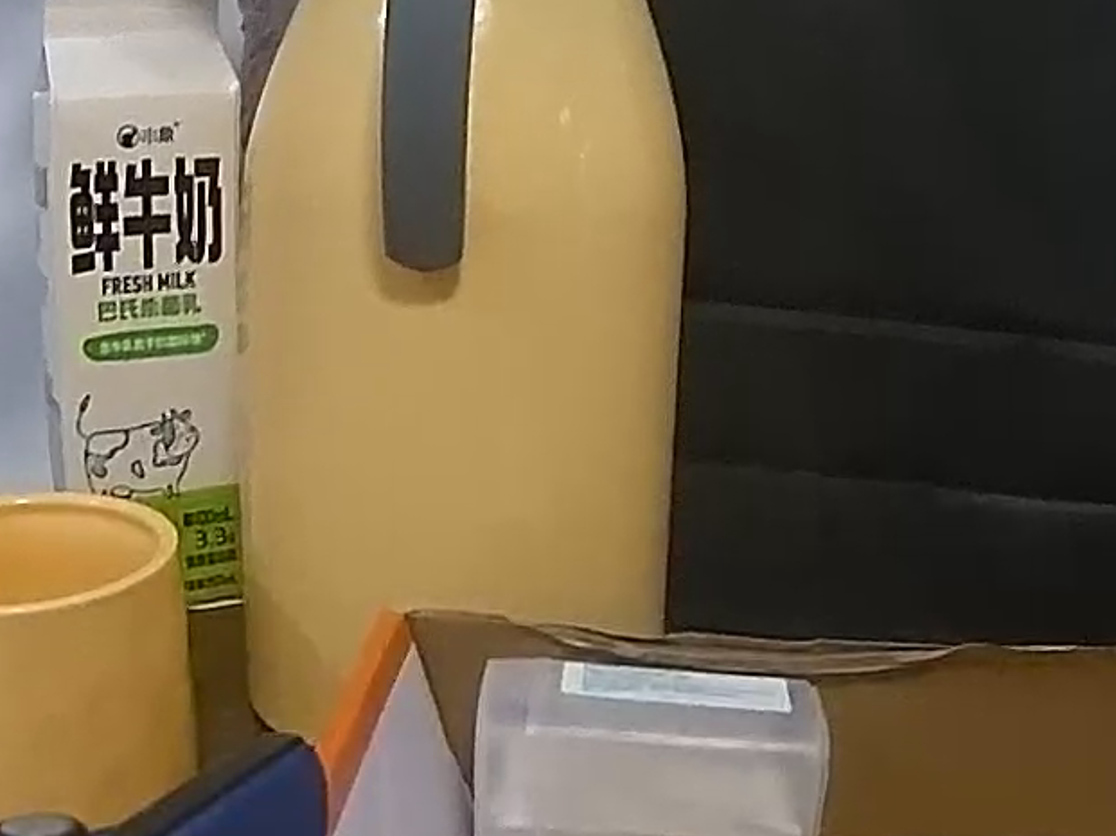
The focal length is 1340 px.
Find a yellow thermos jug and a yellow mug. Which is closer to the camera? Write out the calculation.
Yellow thermos jug: pixel (469, 150), depth ≈ 34.2 cm
Yellow mug: pixel (29, 621), depth ≈ 29.9 cm
Compare the depths: 29.9 < 34.2
Closer to the camera: yellow mug
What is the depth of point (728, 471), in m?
0.51
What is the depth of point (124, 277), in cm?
43.9
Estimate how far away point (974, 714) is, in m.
0.34
